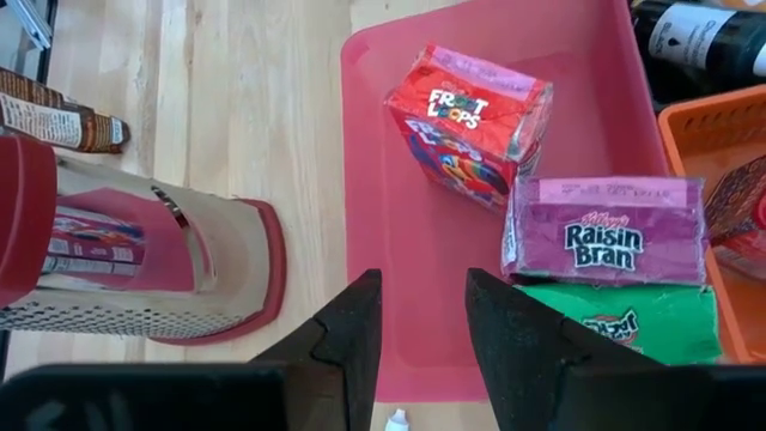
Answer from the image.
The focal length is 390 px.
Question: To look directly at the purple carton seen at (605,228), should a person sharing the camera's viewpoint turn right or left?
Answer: right

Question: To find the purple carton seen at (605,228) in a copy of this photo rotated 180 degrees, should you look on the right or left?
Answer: left

